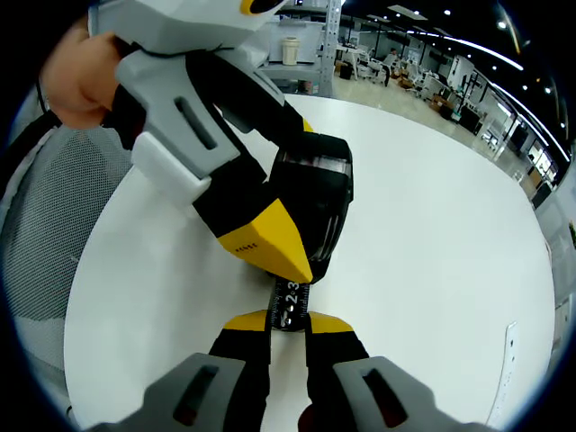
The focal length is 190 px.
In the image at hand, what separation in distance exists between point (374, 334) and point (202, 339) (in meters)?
0.129

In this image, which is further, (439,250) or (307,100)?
(307,100)

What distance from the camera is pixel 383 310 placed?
127mm

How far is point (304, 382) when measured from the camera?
0.320 feet

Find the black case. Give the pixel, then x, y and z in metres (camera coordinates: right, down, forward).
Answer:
[316,202], at (0.011, -0.009, 0.089)

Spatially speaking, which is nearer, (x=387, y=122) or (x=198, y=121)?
(x=198, y=121)

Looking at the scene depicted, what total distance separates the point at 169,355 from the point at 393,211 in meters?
0.250

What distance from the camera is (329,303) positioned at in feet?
0.431

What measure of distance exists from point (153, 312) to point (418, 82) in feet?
18.101

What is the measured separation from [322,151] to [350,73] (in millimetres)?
4357

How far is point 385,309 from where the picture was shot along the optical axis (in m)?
0.128

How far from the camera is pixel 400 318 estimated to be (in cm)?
12.3

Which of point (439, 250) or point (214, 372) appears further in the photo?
point (439, 250)

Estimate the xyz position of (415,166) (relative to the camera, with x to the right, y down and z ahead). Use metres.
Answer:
(0.185, -0.084, 0.233)

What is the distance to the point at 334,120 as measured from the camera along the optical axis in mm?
286

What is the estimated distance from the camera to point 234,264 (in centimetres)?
14.5

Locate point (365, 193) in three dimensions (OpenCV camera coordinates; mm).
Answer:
(80, -32, 194)

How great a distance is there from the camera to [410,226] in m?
0.173
